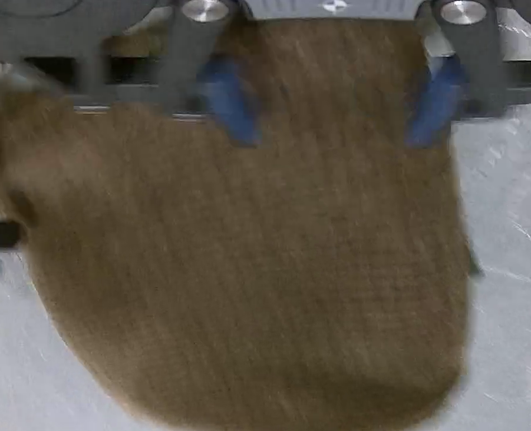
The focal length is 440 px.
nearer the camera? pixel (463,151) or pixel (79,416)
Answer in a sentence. Pretty sure it's pixel (463,151).
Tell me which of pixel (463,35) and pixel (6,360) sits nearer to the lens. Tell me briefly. Looks like pixel (463,35).
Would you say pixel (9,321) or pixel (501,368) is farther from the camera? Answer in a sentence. Pixel (9,321) is the more distant one.
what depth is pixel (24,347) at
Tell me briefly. About 431 mm from the camera.
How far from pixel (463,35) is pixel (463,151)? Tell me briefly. About 192 mm, straight-line.
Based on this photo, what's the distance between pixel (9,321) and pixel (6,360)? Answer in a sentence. The distance is about 82 mm.
